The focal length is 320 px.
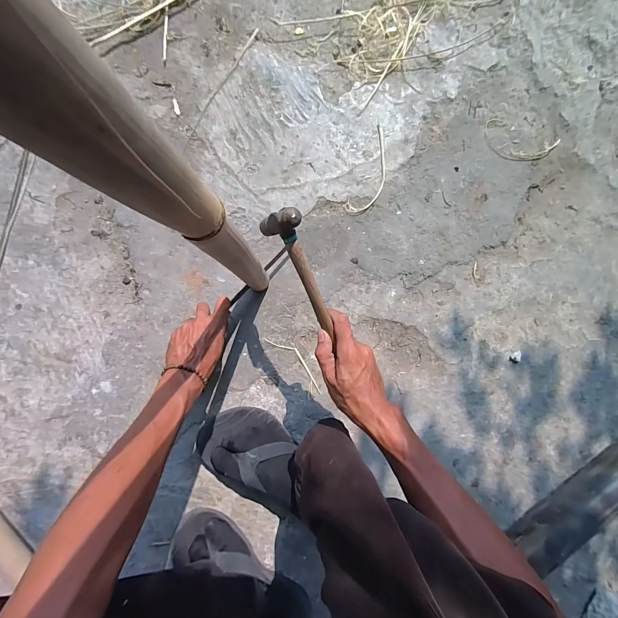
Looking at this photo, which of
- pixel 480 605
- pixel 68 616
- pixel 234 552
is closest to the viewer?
pixel 480 605

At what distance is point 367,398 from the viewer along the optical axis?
1.293 feet

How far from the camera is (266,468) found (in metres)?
0.521

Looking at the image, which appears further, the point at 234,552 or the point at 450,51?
the point at 450,51

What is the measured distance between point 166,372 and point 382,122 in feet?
1.978

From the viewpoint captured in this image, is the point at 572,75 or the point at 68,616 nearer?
the point at 68,616

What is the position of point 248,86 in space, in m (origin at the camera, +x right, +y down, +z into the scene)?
(-0.113, -0.431, 0.605)

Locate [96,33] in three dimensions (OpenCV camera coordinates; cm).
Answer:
(-38.6, -50.8, 58.8)

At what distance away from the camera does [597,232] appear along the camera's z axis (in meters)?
0.668

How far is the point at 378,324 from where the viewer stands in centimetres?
62.1

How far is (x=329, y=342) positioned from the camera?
1.360 feet

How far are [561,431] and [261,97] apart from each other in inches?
35.87

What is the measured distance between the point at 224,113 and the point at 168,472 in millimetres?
663

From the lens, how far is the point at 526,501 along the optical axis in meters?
0.640

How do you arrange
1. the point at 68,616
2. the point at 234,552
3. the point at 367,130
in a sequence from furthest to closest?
the point at 367,130
the point at 234,552
the point at 68,616

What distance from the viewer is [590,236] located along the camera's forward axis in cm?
66.5

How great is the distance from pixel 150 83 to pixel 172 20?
0.135m

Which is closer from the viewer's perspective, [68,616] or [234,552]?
[68,616]

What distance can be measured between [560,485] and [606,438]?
152mm

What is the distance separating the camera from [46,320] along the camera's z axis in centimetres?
56.5

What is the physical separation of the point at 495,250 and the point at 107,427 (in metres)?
0.806

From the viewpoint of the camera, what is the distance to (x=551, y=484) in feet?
2.099

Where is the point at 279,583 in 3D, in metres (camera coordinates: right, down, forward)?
(-0.048, 0.479, 0.577)
